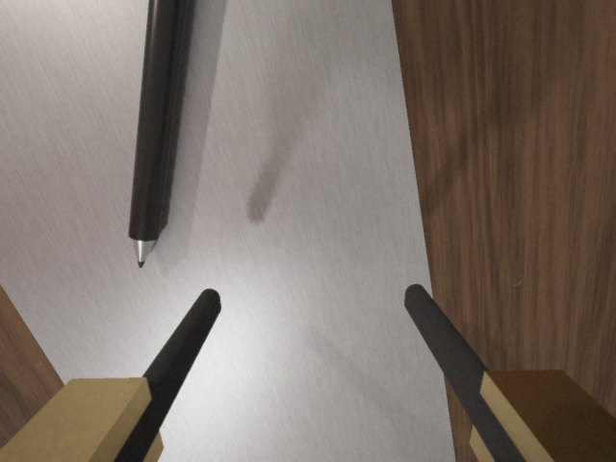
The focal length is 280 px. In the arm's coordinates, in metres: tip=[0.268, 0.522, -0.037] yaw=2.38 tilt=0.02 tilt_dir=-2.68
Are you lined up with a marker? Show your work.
Marker: at (155, 120)
Going straight down, the gripper lands at: (311, 266)
Gap right in the image ≈ -0.067 m
Gap up in the image ≈ 0.078 m
Image right, in the arm's axes = (cos(yaw), sin(yaw)) = (cos(2.38), sin(2.38)) = (-0.724, 0.690)
Image up, in the arm's axes = (-sin(yaw), cos(yaw)) = (-0.690, -0.724)
Move = gap right × image right + gap up × image up = -0.067 × (-0.724, 0.690) + 0.078 × (-0.690, -0.724) = (-0.005, -0.103) m
Target = tip + move = (0.268, 0.522) + (-0.005, -0.103) = (0.263, 0.419) m
Distance to move = √((-0.005)² + (-0.103)²) = 0.103 m
Lined up (within 0.02 m)? 0.103 ≥ 0.02, so no
